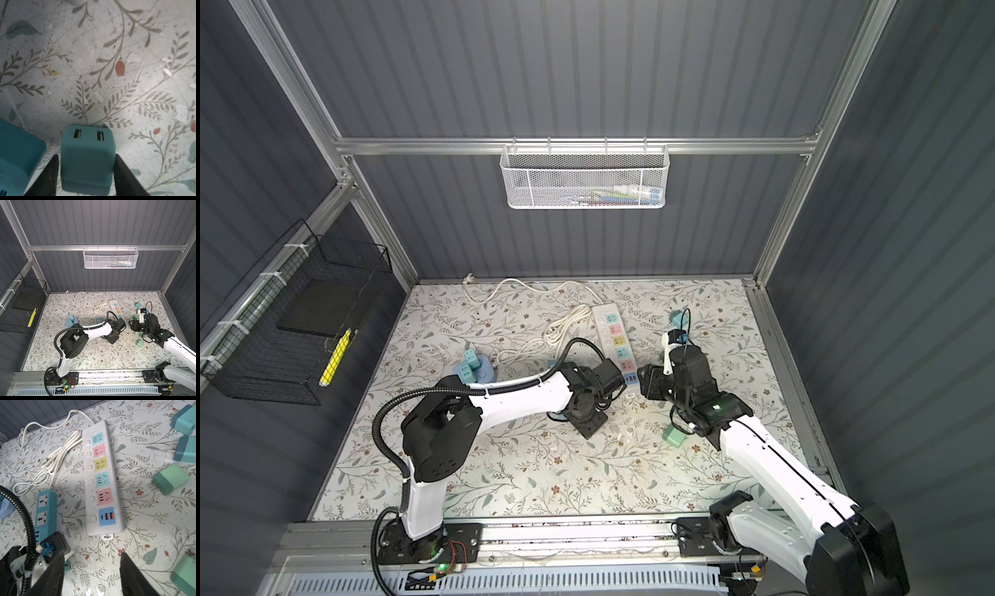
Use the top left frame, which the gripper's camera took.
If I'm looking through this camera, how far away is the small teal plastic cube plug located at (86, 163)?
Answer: 8.0 centimetres.
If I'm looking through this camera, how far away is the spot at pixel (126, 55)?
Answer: 8.2 centimetres.
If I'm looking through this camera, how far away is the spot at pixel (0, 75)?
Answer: 8.3 centimetres.
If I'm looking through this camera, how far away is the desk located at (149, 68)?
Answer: 8.6 centimetres.
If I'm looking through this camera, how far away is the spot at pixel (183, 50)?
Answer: 8.3 centimetres.
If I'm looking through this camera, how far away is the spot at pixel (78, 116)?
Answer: 9.6 centimetres.
